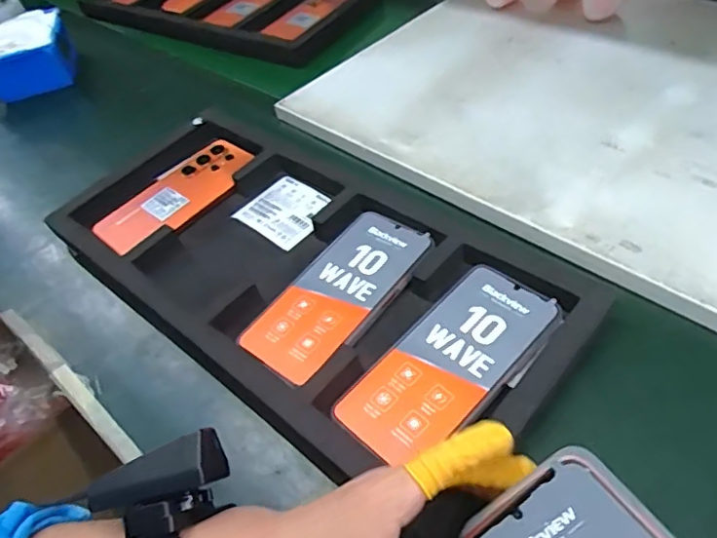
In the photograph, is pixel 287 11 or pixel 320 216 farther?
pixel 287 11

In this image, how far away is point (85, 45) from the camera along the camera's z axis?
90.2 centimetres

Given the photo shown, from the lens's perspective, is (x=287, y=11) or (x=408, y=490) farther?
(x=287, y=11)

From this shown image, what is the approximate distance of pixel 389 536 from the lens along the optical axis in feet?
0.893

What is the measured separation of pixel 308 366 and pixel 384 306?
0.265 ft

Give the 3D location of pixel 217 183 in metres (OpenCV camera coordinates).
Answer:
(-0.148, -0.090, 0.602)

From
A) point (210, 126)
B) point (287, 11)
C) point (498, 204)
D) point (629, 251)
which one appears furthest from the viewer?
point (287, 11)

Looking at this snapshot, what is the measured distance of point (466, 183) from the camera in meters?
0.531

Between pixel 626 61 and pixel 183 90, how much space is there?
585mm

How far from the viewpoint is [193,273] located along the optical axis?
0.507 metres

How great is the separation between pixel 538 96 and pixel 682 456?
15.41 inches

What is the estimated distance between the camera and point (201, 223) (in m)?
0.570

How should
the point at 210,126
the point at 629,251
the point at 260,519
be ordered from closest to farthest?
1. the point at 260,519
2. the point at 629,251
3. the point at 210,126

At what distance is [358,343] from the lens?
44.2 centimetres

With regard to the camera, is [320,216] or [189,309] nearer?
[189,309]

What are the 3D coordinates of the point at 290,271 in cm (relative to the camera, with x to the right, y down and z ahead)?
(-5.9, 0.2, 49.7)

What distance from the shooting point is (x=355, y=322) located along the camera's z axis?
444 mm

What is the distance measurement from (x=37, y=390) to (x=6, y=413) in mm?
65

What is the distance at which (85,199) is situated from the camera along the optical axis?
57.9 centimetres

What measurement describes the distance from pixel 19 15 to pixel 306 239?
0.639 metres

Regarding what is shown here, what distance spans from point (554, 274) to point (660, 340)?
0.085m

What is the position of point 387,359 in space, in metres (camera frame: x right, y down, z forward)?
(0.021, 0.066, 0.417)

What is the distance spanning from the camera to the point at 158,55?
86.1 cm
